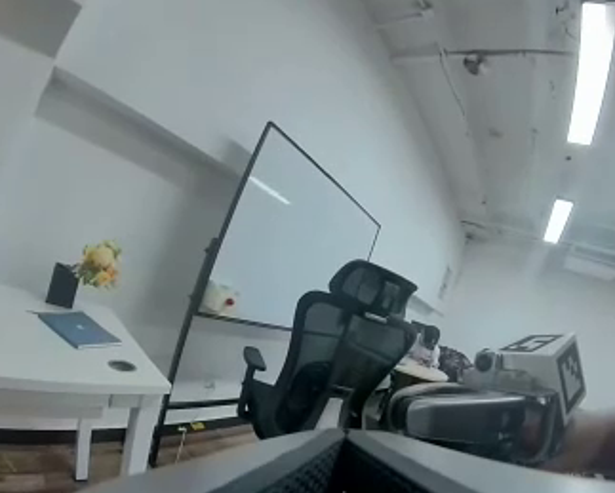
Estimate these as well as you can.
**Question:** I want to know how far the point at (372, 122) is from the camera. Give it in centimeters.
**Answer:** approximately 218.4 cm

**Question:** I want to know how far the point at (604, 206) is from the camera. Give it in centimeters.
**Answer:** approximately 261.2 cm

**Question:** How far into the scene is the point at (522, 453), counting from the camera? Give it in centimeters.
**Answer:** approximately 14.8 cm

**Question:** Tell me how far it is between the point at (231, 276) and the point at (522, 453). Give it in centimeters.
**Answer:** approximately 121.0 cm

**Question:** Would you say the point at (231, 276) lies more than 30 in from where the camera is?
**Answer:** yes

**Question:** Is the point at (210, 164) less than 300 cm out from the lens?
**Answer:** yes

